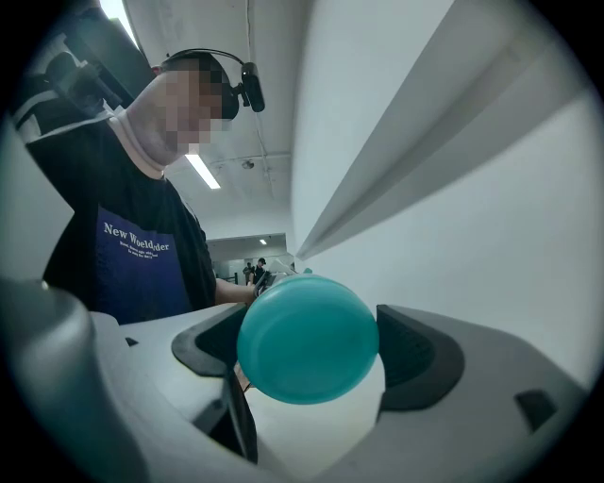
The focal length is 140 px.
(1) Which has the larger distance to the camera, the long lamp at column 204, row 173 or point column 184, row 167?
Solution: point column 184, row 167
